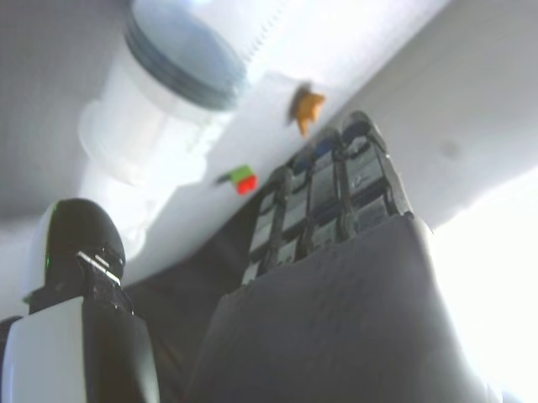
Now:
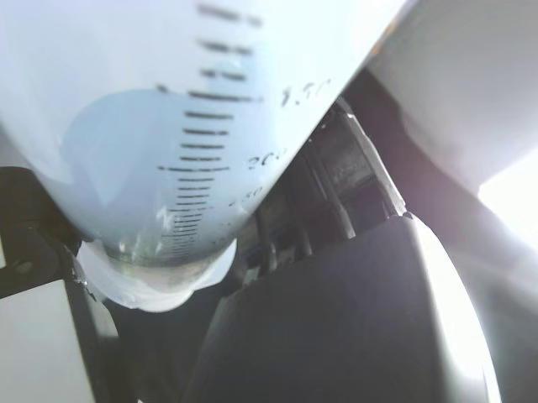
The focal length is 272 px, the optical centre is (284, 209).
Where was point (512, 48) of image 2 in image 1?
[411, 159]
